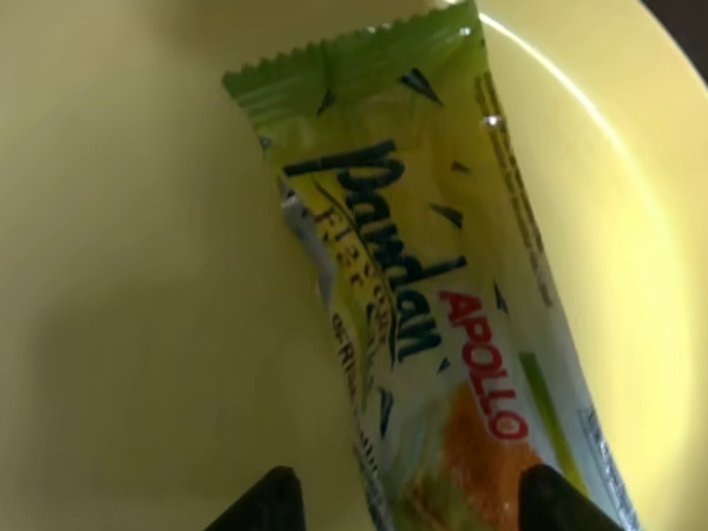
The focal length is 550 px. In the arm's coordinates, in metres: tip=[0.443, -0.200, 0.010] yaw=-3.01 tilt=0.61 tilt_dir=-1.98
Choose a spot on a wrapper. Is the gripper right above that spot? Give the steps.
Wrapper: at (374, 109)
Where the gripper would land: (400, 495)
Error right in the image ≈ -0.006 m
Error up in the image ≈ 0.066 m
Image right, in the arm's axes = (cos(yaw), sin(yaw)) = (cos(-3.01), sin(-3.01)) = (-0.991, -0.131)
Image up, in the arm's axes = (-sin(yaw), cos(yaw)) = (0.131, -0.991)
Move = error right × image right + error up × image up = -0.006 × (-0.991, -0.131) + 0.066 × (0.131, -0.991) = (0.015, -0.065) m
New position = tip + move = (0.443, -0.200) + (0.015, -0.065) = (0.458, -0.265) m
Distance to move = √(0.015² + (-0.065)²) = 0.067 m
Lined up (within 0.02 m)? 0.067 ≥ 0.02, so no
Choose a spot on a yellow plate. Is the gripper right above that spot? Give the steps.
Yellow plate: at (102, 371)
Where the gripper would land: (400, 495)
Error right in the image ≈ -0.049 m
Error up in the image ≈ 0.022 m
Image right, in the arm's axes = (cos(yaw), sin(yaw)) = (cos(-3.01), sin(-3.01)) = (-0.991, -0.131)
Image up, in the arm's axes = (-sin(yaw), cos(yaw)) = (0.131, -0.991)
Move = error right × image right + error up × image up = -0.049 × (-0.991, -0.131) + 0.022 × (0.131, -0.991) = (0.051, -0.015) m
New position = tip + move = (0.443, -0.200) + (0.051, -0.015) = (0.494, -0.215) m
Distance to move = √(0.051² + (-0.015)²) = 0.053 m
Lined up (within 0.02 m)? 0.053 ≥ 0.02, so no
